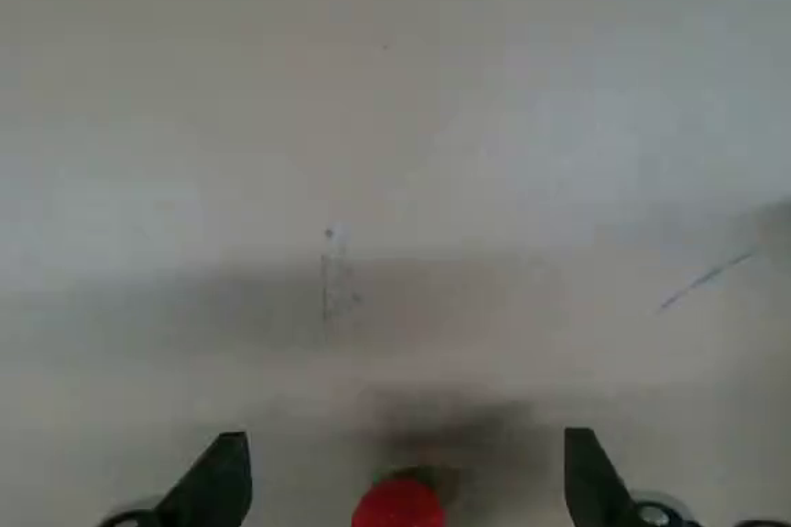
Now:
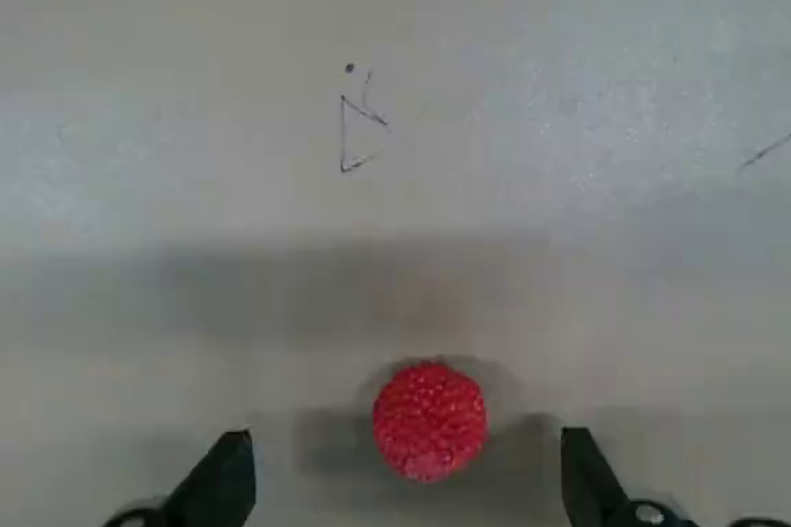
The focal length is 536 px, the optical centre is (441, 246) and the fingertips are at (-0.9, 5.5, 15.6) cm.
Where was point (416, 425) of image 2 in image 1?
out of view
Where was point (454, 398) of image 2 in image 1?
[417, 519]
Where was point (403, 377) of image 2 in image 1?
[375, 499]
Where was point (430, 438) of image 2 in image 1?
out of view
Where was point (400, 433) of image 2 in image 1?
out of view
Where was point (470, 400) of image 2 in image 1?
[431, 520]
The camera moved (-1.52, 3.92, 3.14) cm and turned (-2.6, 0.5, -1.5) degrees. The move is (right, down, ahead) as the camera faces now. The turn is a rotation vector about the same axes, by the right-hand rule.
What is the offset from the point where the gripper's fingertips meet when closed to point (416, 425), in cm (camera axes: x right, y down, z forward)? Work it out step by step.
In image 1: out of view, so can't triangulate
Depth by eye ≈ 14.2 cm
Right of the camera = (x - centre x) * depth / focal length = (416 - 441) * 14.2 / 536 = -0.7 cm
Down from the camera = (y - centre y) * depth / focal length = (425 - 246) * 14.2 / 536 = 4.7 cm
Offset = (right, down, depth) - fingertips = (-0.7, 4.7, 14.2) - (-0.9, 5.5, 15.6) = (0.2, -0.8, -1.4) cm
Between the fingers? yes
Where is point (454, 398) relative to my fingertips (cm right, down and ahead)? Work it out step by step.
In image 1: (417, 519)
Lens distortion: small
Corrected for the turn = (417, 519) rotated by (2.6, -0.5, 1.5) degrees = (406, 488)
Parallax in y = 488 - 398 = 90 px
Pixels from centre = 488 - 246 = 242 px
Depth = (focal length * move down - pixels from centre * move ahead) / parallax = (536 * 3.92 - 242 * 3.14) / 90 = (2101.12 - 759.88) / 90 = 1341.24 / 90 = 14.9 cm
Right of the camera = (x - centre x) * depth / focal length = (454 - 441) * 14.9 / 536 = 0.4 cm
Down from the camera = (y - centre y) * depth / focal length = (398 - 246) * 14.9 / 536 = 4.2 cm
Offset = (right, down, depth) - fingertips = (0.4, 4.2, 14.9) - (-0.9, 5.5, 15.6) = (1.3, -1.3, -0.7) cm
Between the fingers? maybe
